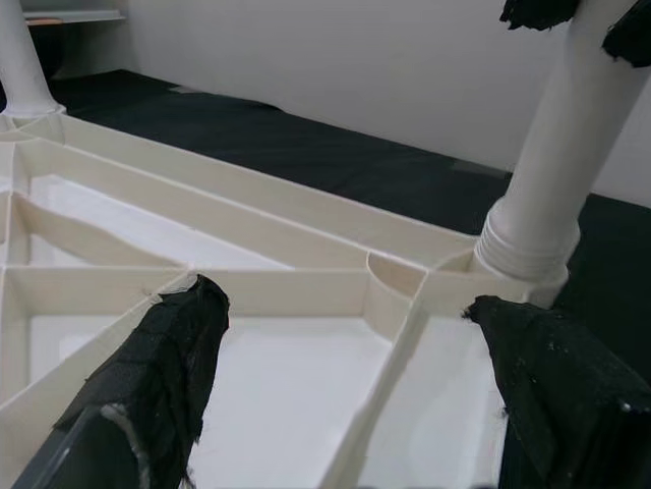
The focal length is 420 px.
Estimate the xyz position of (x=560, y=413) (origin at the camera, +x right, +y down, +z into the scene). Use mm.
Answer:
(39, 28, 69)

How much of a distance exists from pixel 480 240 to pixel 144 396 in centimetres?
26.1

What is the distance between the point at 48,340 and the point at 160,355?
20.1 centimetres

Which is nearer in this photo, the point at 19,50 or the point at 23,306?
the point at 23,306

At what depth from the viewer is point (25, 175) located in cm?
37.7

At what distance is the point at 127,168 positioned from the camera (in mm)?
350

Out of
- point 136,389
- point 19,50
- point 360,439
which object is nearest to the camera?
point 136,389

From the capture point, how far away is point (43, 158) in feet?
1.268

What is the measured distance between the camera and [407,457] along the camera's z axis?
0.577ft

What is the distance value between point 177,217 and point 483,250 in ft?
0.769

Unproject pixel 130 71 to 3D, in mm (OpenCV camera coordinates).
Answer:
(-397, -355, 821)

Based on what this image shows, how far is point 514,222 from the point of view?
0.259 meters

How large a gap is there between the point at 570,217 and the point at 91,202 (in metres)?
0.365

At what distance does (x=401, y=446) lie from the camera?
18.0 cm

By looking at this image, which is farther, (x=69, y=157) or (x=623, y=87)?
(x=69, y=157)

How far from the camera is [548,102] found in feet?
0.732

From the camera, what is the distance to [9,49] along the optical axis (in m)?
0.514

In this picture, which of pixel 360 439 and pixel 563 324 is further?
pixel 360 439

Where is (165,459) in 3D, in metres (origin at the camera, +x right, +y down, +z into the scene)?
(-0.026, 0.034, 0.066)

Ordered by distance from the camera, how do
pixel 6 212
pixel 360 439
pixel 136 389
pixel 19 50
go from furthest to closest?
pixel 19 50
pixel 6 212
pixel 360 439
pixel 136 389

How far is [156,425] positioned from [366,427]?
141 mm

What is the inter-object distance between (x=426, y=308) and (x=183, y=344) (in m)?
0.199

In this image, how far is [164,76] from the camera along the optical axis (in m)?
0.798
